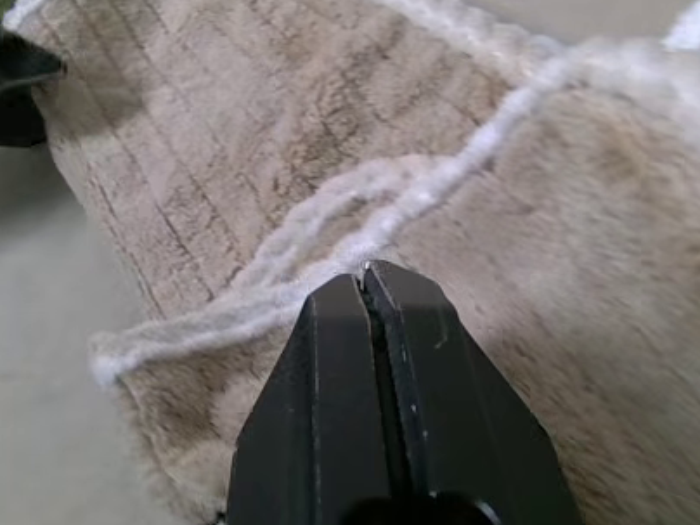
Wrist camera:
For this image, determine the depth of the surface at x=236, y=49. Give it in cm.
Estimated at 19.8 centimetres.
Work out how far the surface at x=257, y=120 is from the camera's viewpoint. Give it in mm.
Roughly 176 millimetres.
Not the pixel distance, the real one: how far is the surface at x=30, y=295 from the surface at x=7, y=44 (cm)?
Around 8.0 centimetres.
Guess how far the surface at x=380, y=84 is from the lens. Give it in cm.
Its depth is about 16.3 centimetres.
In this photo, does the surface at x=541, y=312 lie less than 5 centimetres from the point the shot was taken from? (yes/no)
no
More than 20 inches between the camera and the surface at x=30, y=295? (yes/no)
no
